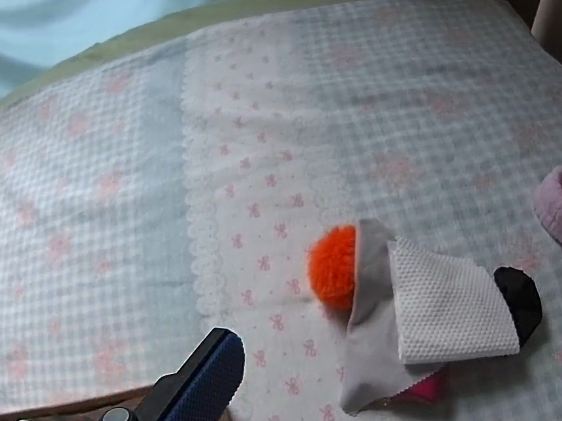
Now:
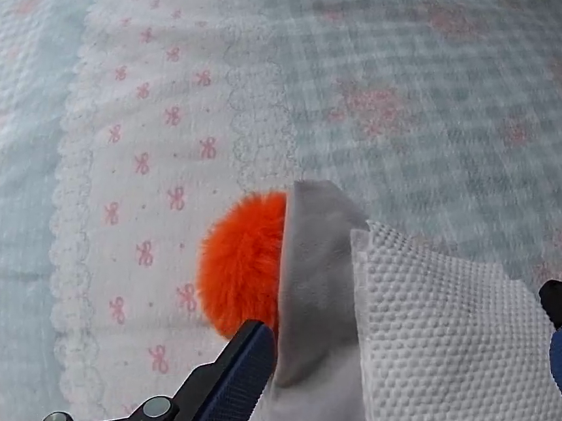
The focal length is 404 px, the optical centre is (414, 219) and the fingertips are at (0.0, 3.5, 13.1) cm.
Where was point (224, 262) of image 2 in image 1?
[325, 260]
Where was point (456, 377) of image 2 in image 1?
[440, 309]
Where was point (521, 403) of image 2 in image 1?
[475, 324]
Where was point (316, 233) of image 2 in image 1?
[371, 243]
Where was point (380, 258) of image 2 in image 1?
[402, 254]
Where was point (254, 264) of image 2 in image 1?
[341, 259]
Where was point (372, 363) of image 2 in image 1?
[399, 303]
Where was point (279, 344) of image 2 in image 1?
[354, 299]
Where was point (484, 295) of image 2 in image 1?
[458, 273]
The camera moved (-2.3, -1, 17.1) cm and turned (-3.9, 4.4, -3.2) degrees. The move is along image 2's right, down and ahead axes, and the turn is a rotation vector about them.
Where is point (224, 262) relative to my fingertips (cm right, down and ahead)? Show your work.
In image 1: (325, 260)
Lens distortion: too large to triangulate
Depth by eye ≈ 15.0 cm
Right of the camera ≈ -7.7 cm
Down from the camera ≈ 1.7 cm
From the fingertips = (right, down, depth) - fingertips = (-7.7, 1.7, 15.0) - (0.0, 3.5, 13.1) = (-7.7, -1.8, 1.9) cm
Between the fingers? no
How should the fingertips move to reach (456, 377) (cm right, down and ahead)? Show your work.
In image 1: (440, 309)
Lens distortion: small
Without the rotation = (440, 309) rotated by (3.9, -4.4, 3.2) degrees = (405, 281)
Shift in y = 281 - 377 = -96 px
Pixels from centre = 281 - 219 = 62 px
Depth = (focal length × move down - pixels from centre × move ahead) / shift = (404 × (-1) - 62 × 17.1) / (-96) = (-404 - 1060.2) / (-96) = -1464.2 / (-96) = 15.3 cm
Right of the camera ≈ 1.7 cm
Down from the camera ≈ 6.3 cm
From the fingertips = (right, down, depth) - fingertips = (1.7, 6.3, 15.3) - (0.0, 3.5, 13.1) = (1.7, 2.8, 2.2) cm
Between the fingers? no
